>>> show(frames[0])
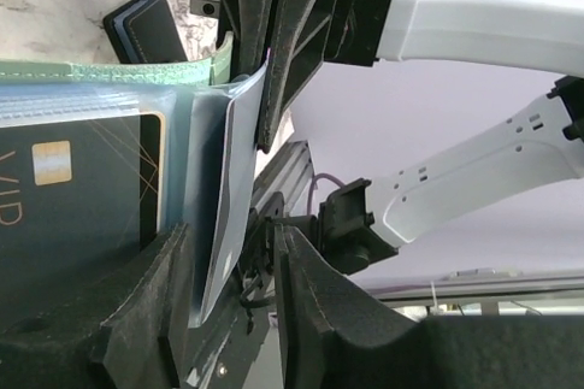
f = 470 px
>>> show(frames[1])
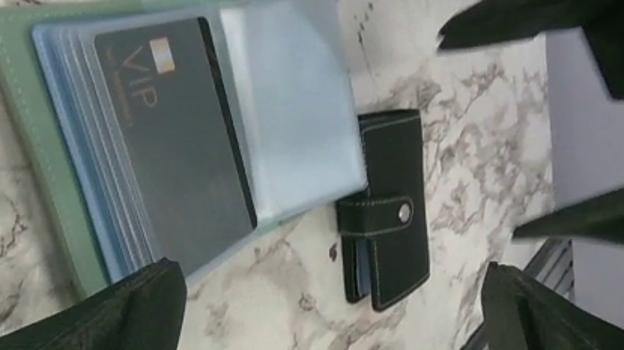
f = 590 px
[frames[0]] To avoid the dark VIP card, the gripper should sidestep right.
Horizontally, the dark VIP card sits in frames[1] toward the left.
